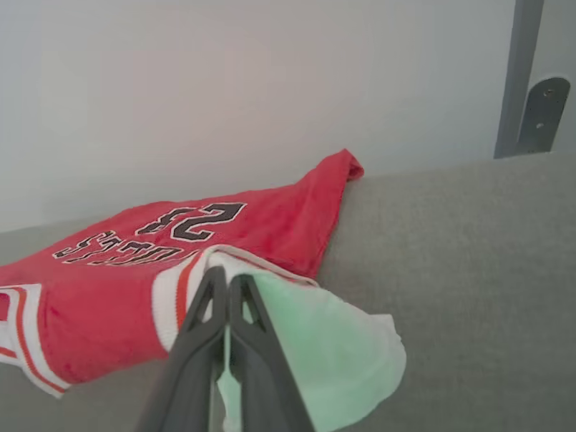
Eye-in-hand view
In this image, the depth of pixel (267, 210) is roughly 0.348 m.
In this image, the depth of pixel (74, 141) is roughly 0.532 m.
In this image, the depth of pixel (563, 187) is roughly 0.309 m.
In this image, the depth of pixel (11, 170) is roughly 0.579 m.
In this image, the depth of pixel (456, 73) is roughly 0.446 m.
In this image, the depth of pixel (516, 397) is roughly 0.219 m.
